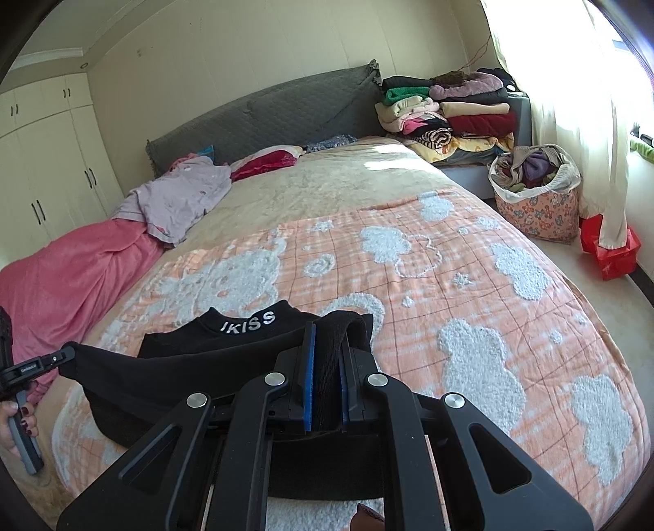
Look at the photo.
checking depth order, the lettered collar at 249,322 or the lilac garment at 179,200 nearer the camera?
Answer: It looks like the lettered collar is nearer.
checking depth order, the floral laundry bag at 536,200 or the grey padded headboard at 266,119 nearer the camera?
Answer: It looks like the floral laundry bag is nearer.
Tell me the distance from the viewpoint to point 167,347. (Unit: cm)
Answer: Close to 33.3 cm.
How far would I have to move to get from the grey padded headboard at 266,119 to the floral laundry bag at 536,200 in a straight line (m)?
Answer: approx 1.913 m
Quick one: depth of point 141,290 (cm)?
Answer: Somewhere near 57.6 cm.
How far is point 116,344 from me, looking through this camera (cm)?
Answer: That's 39.7 cm.
